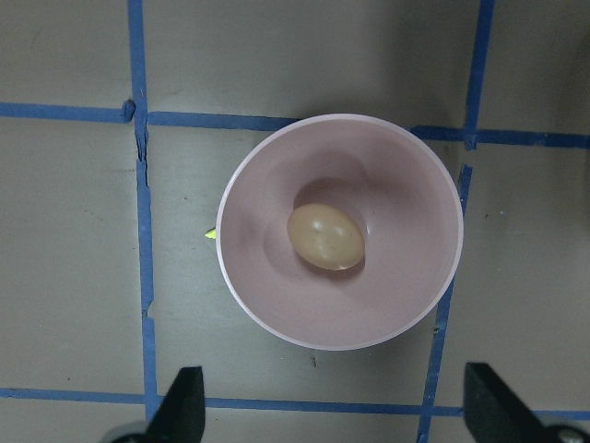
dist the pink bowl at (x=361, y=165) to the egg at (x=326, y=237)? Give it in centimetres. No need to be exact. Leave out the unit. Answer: 6
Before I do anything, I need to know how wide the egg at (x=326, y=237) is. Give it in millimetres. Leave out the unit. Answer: 58
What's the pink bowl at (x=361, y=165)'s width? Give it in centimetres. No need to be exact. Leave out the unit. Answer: 15
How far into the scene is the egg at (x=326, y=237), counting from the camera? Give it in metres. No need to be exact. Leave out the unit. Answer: 0.29
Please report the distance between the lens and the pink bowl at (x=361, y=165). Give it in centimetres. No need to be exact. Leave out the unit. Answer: 30
